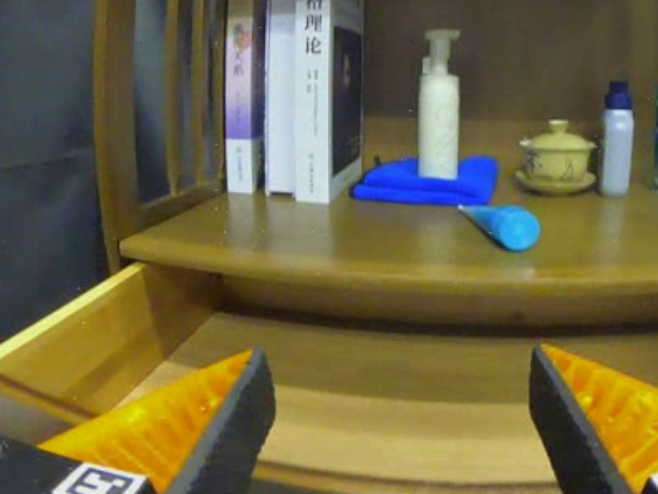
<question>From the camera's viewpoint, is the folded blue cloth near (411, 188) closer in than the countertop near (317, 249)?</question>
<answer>no</answer>
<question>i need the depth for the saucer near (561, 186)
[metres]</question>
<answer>Maybe 0.514 metres.</answer>
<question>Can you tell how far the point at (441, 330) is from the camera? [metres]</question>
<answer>The depth is 0.466 metres.</answer>
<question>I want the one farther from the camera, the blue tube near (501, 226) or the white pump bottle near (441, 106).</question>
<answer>It's the white pump bottle.</answer>
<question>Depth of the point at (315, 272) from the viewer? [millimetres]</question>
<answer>Looks like 363 millimetres.</answer>
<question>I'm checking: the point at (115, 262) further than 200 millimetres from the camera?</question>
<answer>yes</answer>
